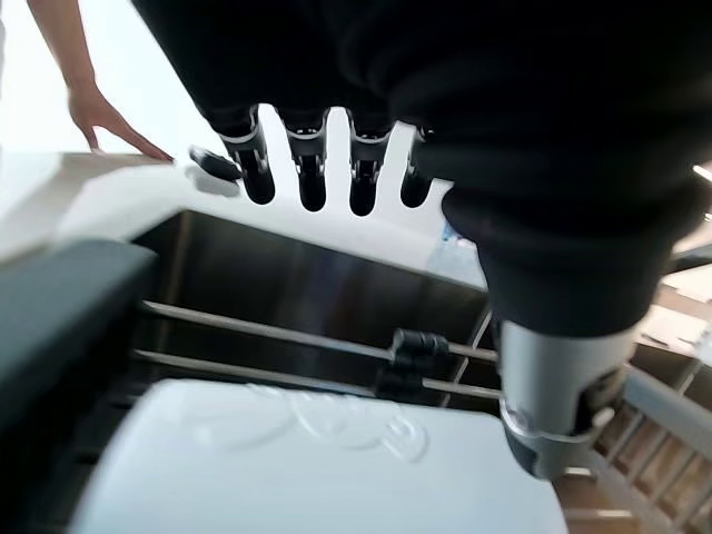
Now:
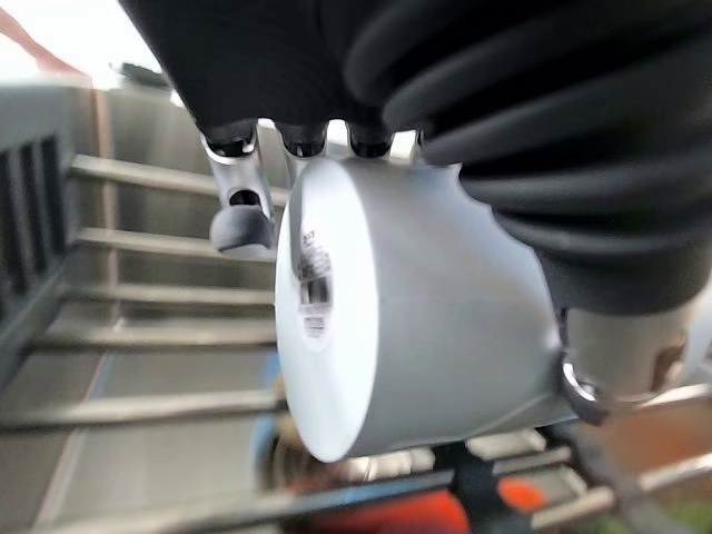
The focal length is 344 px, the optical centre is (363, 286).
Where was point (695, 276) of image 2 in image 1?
on the gripper
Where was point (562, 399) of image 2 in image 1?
on the gripper
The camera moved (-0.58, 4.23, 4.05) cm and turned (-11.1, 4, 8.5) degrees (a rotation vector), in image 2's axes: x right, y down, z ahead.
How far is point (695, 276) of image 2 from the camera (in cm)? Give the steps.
Match in image 1: it moves with the camera, so can't triangulate
Estimated depth: about 6.1 cm
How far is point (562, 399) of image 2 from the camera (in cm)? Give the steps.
Match in image 1: it moves with the camera, so can't triangulate
Estimated depth: about 9.8 cm
